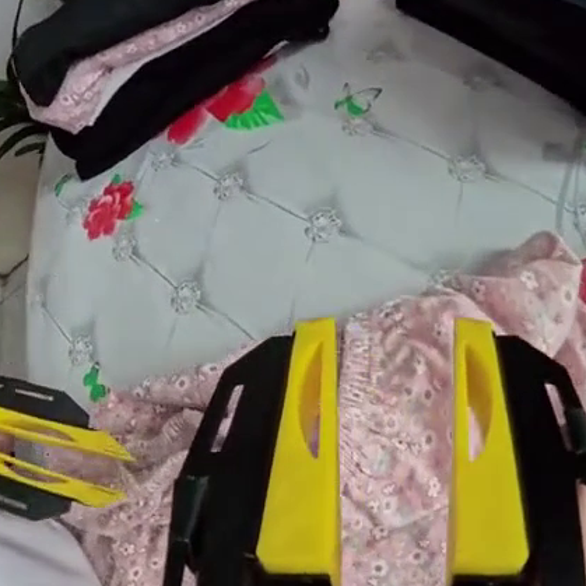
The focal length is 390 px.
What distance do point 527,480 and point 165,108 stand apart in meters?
0.442

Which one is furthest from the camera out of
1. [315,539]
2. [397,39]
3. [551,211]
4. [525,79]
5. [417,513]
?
[397,39]

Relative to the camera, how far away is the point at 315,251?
28.8cm

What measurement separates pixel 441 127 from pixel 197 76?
0.252 m

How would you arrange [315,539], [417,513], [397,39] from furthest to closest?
[397,39], [417,513], [315,539]

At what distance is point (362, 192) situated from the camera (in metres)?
0.293

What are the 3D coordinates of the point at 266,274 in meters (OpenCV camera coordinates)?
(-0.020, -0.014, 0.295)

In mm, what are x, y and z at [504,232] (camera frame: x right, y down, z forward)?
(144, -45, 244)

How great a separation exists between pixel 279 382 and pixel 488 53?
37.7 centimetres

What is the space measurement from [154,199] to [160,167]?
1.59 inches

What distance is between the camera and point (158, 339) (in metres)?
0.309

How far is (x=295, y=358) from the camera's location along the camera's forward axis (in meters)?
0.101

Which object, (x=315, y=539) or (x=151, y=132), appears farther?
(x=151, y=132)

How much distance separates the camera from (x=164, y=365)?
0.979 ft

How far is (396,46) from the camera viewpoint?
0.347 meters

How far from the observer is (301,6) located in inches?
14.28

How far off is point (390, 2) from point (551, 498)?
0.506m

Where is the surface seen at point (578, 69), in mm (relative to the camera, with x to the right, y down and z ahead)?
(217, -190, 232)

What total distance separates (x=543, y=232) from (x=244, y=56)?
1.115 ft

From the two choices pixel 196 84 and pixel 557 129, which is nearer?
pixel 557 129

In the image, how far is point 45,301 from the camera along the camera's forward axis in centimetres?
38.3

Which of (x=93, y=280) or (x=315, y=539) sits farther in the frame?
(x=93, y=280)

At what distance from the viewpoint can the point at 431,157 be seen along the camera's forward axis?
285mm
